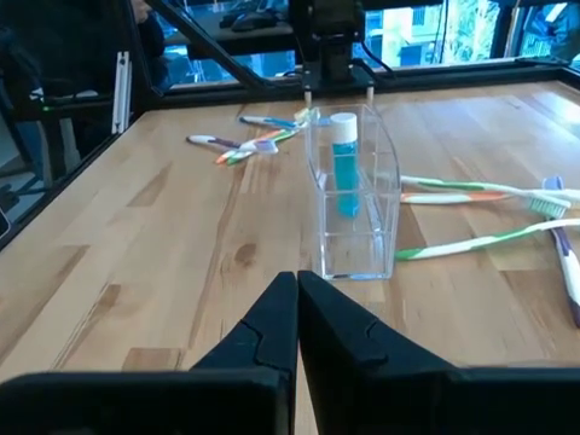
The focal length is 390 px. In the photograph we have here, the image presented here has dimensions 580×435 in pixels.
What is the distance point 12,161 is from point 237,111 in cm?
285.0

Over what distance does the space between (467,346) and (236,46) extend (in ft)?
3.729

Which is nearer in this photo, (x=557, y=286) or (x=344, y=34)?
(x=557, y=286)

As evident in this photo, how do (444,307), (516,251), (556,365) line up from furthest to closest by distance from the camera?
(516,251) > (444,307) > (556,365)

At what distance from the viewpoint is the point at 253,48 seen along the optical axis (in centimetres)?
117.8

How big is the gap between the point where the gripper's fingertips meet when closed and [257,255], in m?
0.237

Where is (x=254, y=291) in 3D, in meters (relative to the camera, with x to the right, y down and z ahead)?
(-0.028, 0.058, 0.304)

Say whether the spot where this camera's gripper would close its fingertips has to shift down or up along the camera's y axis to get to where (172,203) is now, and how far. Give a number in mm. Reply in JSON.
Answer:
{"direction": "up", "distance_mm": 34}

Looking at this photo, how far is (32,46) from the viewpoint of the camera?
755mm

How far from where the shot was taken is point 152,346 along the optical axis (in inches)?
10.04

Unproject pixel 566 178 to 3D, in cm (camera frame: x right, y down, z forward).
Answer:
(28.6, -4.1, 42.0)

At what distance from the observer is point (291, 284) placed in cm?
9.4

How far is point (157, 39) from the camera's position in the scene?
74.8 centimetres

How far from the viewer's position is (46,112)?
79.2 cm

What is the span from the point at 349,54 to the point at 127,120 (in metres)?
0.405

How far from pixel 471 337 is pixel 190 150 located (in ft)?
1.419

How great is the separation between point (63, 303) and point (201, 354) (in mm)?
133

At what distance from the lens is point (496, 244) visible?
0.329 m

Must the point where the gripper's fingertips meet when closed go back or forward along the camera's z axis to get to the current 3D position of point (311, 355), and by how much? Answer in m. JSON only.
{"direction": "back", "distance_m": 0.024}

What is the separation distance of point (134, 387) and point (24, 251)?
0.420 metres

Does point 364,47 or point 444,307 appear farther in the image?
point 364,47

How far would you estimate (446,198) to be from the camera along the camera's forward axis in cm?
38.9

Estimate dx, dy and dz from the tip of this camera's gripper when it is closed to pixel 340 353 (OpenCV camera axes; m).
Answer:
(0.005, 0.005, -0.044)

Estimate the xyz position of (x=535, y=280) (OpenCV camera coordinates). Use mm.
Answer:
(174, 45, 286)

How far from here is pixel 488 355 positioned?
23.5 centimetres

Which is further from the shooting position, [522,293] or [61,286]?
[61,286]

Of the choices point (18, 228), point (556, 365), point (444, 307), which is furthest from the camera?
point (18, 228)
